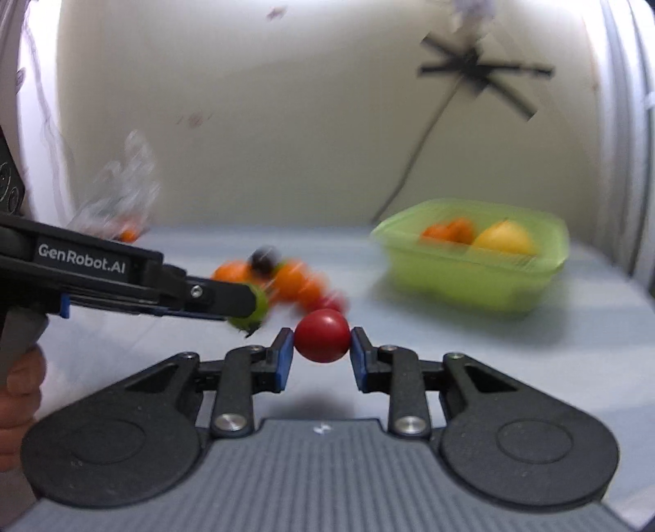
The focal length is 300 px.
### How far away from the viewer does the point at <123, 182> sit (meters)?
Approximately 0.549 m.

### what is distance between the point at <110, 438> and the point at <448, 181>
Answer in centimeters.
They're about 50.3 cm apart.

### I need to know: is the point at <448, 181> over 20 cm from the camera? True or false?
true

